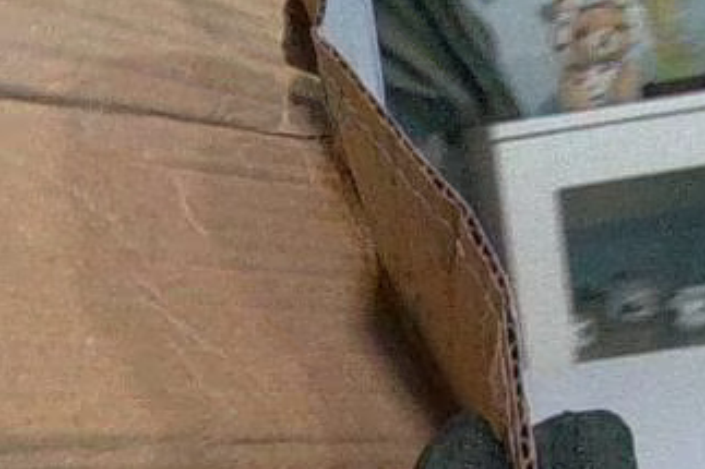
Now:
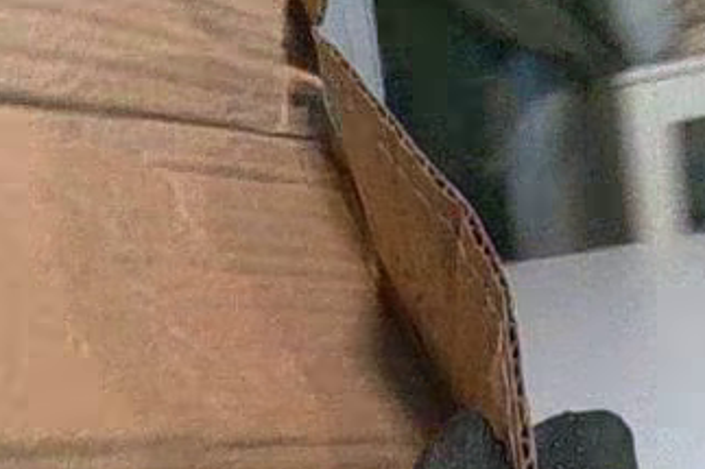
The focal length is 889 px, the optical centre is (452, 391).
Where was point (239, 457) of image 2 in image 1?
moved
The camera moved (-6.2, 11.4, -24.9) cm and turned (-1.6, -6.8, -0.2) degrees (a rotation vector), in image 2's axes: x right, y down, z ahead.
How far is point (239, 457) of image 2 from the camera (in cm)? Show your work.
Same point in image 1: it moved, so can't triangulate
Estimated depth ≈ 12.1 cm
